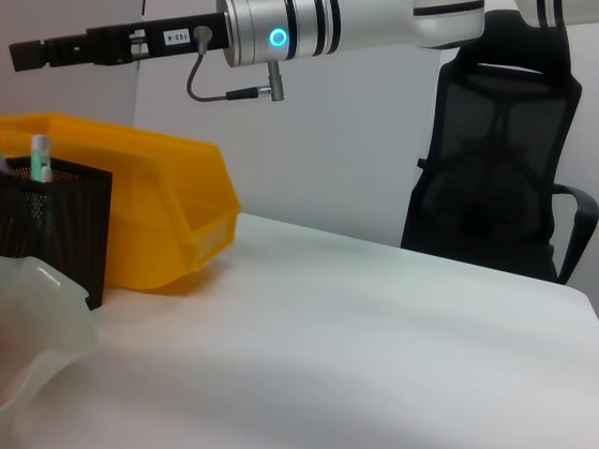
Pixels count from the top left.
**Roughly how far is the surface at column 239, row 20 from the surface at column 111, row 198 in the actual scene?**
About 18.4 cm

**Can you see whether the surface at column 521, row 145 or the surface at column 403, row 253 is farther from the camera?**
The surface at column 521, row 145

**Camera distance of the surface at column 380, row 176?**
About 87.4 cm

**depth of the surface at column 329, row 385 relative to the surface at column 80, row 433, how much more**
About 9.6 cm

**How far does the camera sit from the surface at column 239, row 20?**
About 44.5 cm

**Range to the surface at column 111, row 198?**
About 53.3 cm

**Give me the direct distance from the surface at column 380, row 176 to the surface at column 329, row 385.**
About 46.5 cm

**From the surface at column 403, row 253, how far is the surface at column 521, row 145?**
About 158.5 cm

